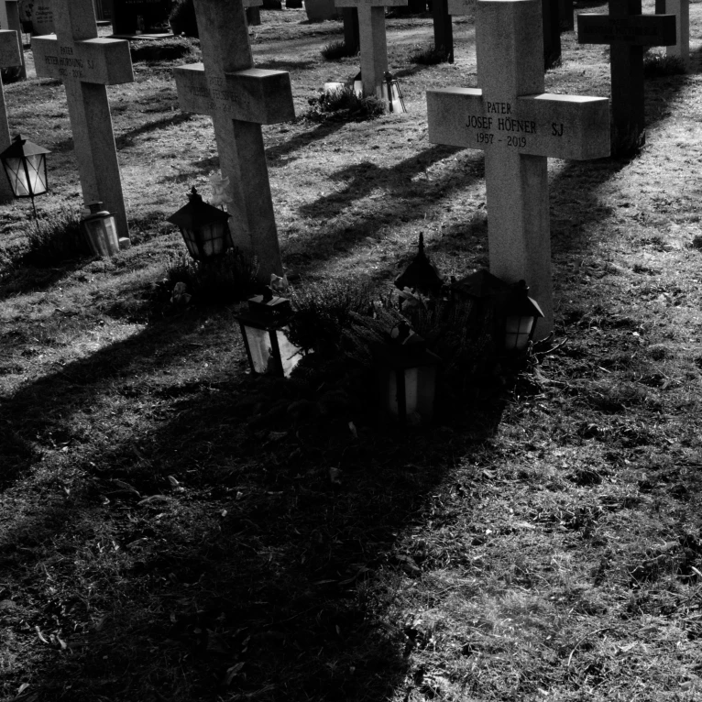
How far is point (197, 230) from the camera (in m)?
6.551
